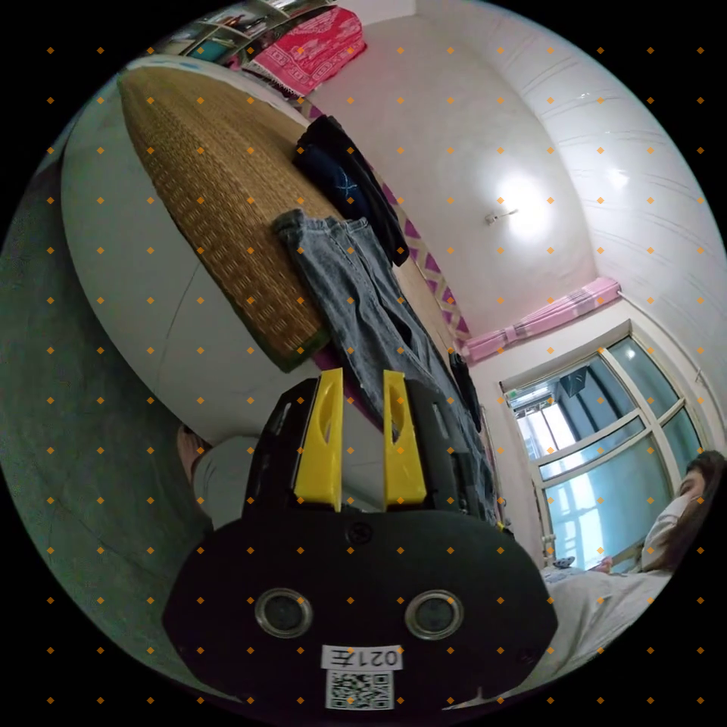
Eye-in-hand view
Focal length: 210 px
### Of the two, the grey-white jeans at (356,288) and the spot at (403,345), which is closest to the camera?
the grey-white jeans at (356,288)

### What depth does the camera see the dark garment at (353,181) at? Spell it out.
three hundred sixty-seven millimetres

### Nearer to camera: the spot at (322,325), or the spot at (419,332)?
the spot at (322,325)

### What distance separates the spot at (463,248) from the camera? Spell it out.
one thousand eight hundred thirty-four millimetres

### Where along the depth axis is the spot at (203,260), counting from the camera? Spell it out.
one hundred forty-eight millimetres

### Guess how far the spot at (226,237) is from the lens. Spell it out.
one hundred forty-seven millimetres

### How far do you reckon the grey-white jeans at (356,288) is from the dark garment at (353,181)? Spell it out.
three hundred twenty-eight millimetres

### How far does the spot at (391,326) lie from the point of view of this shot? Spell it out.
three hundred seventy-five millimetres

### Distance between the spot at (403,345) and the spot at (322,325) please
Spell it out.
two hundred fifteen millimetres

